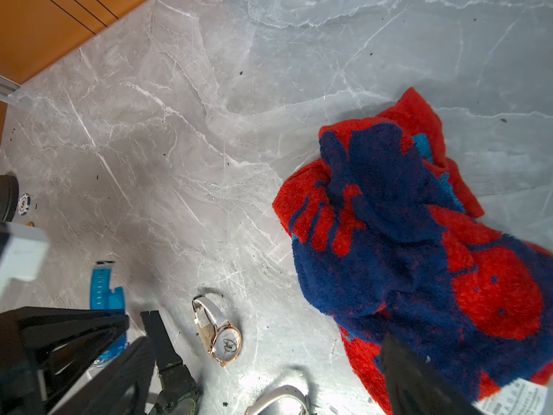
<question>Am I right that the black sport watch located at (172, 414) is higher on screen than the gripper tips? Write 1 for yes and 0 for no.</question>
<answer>0</answer>
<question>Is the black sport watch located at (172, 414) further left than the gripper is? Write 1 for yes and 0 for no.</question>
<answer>1</answer>
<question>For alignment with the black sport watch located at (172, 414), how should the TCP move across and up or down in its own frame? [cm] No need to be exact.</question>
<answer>9 centimeters to the left; 17 centimeters down</answer>
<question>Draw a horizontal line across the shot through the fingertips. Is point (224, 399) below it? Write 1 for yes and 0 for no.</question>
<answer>1</answer>
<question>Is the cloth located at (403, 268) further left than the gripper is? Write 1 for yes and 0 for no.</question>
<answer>0</answer>
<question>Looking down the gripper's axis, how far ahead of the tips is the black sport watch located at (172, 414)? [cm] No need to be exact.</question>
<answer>6 centimeters</answer>
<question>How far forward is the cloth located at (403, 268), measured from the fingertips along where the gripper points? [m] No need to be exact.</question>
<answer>0.07 meters</answer>
